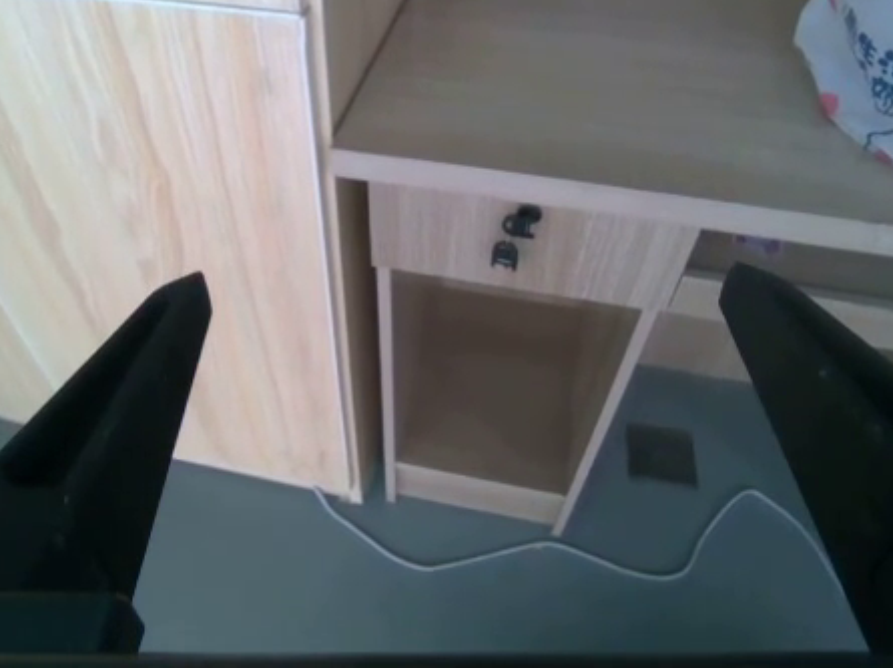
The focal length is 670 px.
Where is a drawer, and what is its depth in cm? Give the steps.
Position in the image: (599, 257)
Opposite edges: (372, 225), (682, 269)
Size in the image = sqrt((682 - 372)^2 + (269 - 225)^2) = 313 px
Actual size: about 28.2 cm
Distance from the camera = focal length * actual size / size in the image = 670 * 28.2 / 313 = 60.4 cm
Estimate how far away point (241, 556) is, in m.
1.00
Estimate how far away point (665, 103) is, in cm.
61.4
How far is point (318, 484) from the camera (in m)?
1.00
